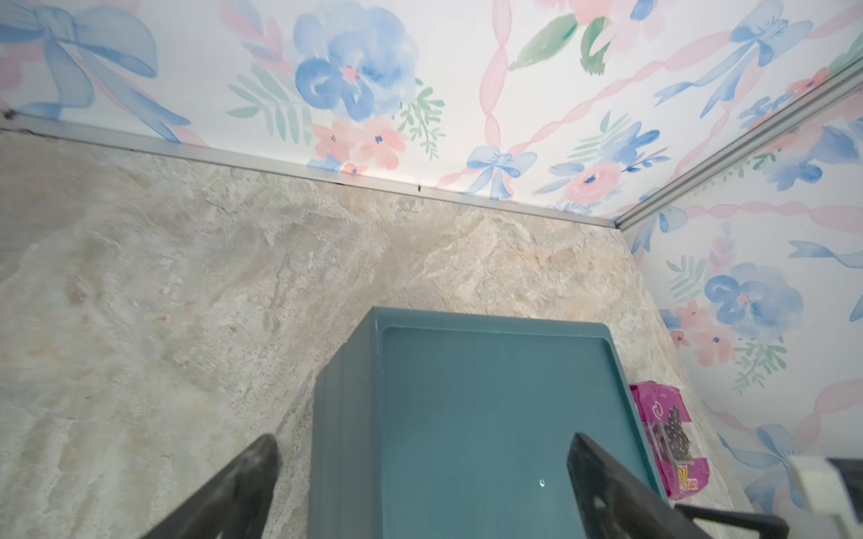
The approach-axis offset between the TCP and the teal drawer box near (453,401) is 2.2 in.
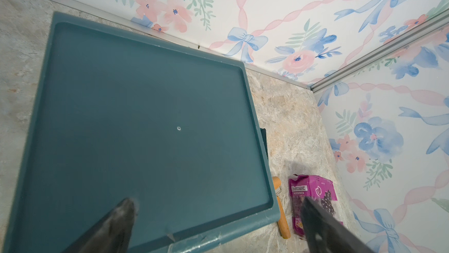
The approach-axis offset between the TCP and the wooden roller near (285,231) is 7.4 in.
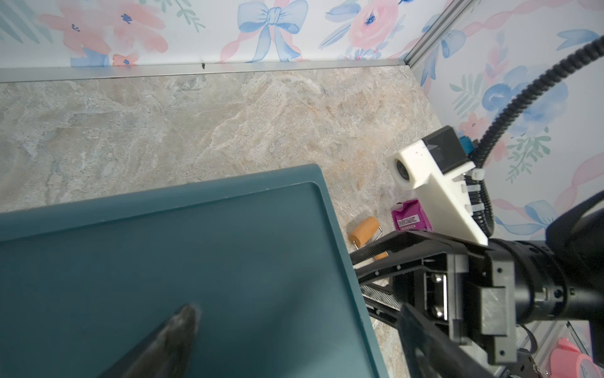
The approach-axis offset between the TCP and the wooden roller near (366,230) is 9.6 in.
